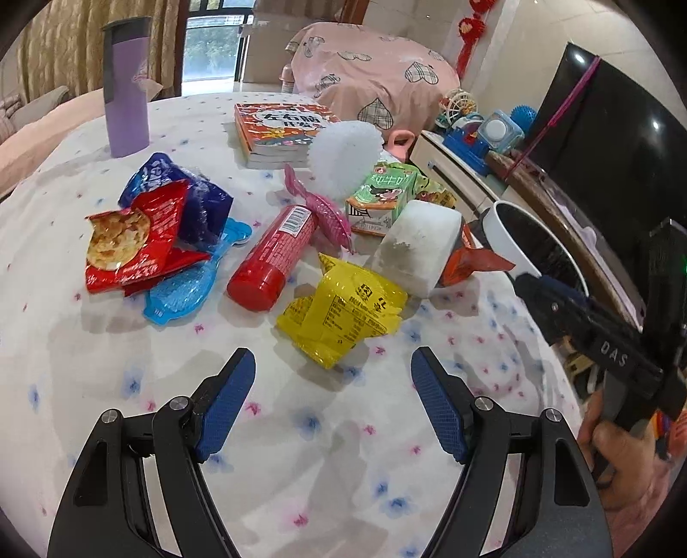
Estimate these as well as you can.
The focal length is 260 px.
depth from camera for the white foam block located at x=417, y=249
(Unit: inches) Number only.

7.2

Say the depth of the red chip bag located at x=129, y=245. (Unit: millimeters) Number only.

119

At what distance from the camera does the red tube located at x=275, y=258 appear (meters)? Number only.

0.161

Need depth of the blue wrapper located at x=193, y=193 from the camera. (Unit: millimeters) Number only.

142

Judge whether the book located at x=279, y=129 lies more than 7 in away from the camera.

Yep

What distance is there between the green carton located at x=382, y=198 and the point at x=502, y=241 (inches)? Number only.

6.1

